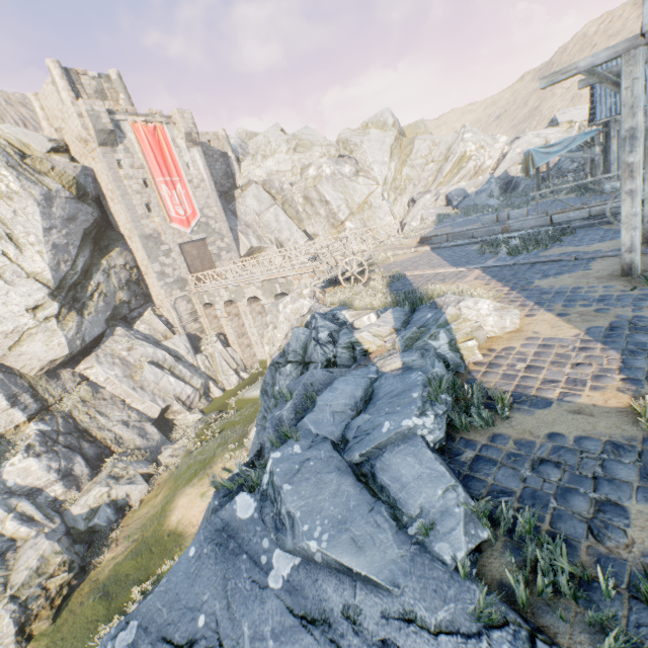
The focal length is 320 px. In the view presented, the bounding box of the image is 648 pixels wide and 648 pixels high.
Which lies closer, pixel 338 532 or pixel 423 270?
pixel 338 532

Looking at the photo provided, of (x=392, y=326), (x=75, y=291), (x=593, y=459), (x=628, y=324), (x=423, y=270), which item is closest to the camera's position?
(x=593, y=459)

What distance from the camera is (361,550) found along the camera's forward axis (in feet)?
8.55

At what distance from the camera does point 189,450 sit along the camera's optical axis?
19.0m

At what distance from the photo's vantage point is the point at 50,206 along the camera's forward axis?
843 inches

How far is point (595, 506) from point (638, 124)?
6.64 meters

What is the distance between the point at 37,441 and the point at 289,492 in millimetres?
21419

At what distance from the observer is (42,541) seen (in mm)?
13320

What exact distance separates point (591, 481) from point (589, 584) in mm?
950

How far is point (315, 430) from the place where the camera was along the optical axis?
13.8 ft

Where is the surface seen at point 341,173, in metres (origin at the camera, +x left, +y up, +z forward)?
(-2.01, 17.03, 36.69)

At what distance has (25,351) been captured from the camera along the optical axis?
65.9 ft

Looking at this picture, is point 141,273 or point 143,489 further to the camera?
point 141,273

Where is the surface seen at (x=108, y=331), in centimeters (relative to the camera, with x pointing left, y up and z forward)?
(1597, -56, 2405)

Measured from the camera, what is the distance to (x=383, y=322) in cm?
721

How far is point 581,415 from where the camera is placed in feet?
11.8

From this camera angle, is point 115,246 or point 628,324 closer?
point 628,324

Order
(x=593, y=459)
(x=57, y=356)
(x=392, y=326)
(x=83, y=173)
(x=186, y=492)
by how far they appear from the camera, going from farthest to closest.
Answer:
(x=83, y=173) > (x=57, y=356) > (x=186, y=492) > (x=392, y=326) > (x=593, y=459)

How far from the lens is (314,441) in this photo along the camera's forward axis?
3992mm

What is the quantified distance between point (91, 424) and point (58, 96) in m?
27.8

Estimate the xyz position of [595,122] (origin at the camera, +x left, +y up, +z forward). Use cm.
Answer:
(-1312, 975, 1564)

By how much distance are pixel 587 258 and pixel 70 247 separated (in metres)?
27.8

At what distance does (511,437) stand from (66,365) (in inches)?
1056
